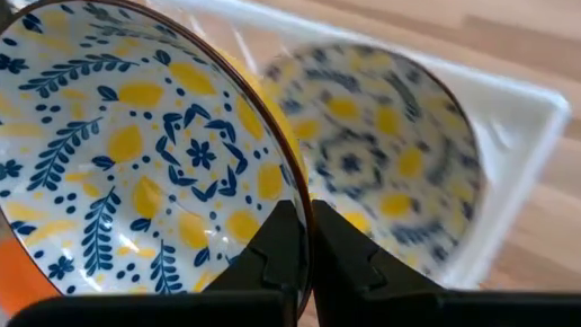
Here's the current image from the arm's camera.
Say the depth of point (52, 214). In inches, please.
Approx. 5.9 in
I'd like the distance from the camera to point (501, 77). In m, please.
Approx. 0.328 m
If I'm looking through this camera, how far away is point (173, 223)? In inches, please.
Approx. 6.4 in
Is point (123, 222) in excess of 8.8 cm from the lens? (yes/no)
Yes
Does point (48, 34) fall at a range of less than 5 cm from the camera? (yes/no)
No
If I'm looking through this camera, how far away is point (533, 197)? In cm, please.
Approx. 33.3 cm
